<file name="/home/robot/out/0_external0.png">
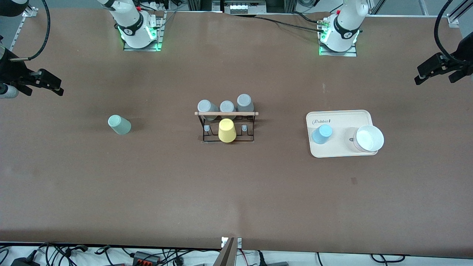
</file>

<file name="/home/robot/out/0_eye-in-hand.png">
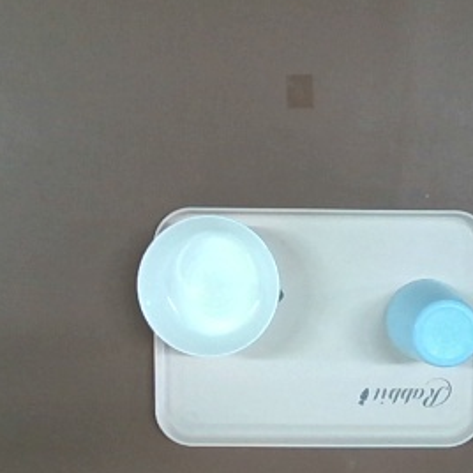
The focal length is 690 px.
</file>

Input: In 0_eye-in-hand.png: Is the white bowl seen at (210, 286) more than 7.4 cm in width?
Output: yes
